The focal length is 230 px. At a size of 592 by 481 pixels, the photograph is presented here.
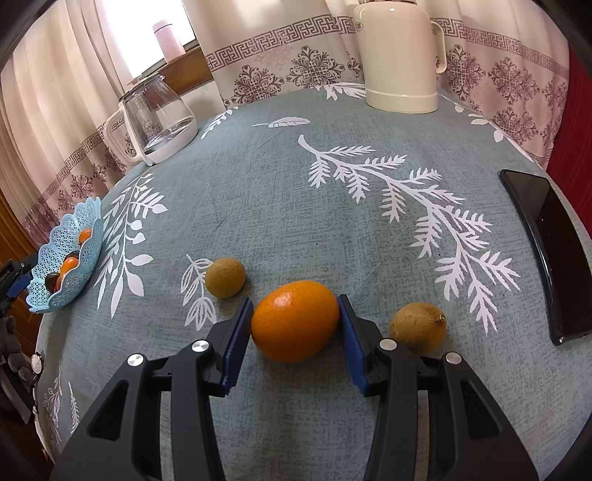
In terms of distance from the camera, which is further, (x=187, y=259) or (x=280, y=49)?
(x=280, y=49)

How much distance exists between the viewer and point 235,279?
139 mm

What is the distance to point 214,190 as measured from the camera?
24.3cm

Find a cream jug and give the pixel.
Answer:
(400, 56)

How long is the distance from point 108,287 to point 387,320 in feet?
0.897

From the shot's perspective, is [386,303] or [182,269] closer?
[386,303]

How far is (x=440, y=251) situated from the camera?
0.408 feet

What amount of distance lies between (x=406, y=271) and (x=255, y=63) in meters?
0.583

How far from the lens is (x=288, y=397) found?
97mm

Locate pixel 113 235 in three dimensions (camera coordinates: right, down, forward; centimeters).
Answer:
(-27.5, -1.3, 26.8)

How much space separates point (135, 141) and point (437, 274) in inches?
21.57

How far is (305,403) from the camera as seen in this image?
93 mm

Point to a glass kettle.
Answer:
(155, 115)

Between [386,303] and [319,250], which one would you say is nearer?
[386,303]

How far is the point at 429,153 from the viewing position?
0.618ft

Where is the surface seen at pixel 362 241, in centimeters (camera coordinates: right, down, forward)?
(4.5, -0.2, 14.7)

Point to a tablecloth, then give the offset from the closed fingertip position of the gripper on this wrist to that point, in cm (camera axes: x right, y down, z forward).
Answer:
[333, 222], offset (2.8, -5.2, 3.5)

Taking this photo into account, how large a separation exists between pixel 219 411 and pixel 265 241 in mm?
122

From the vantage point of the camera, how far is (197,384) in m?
0.055

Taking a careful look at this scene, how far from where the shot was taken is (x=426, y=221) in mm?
141
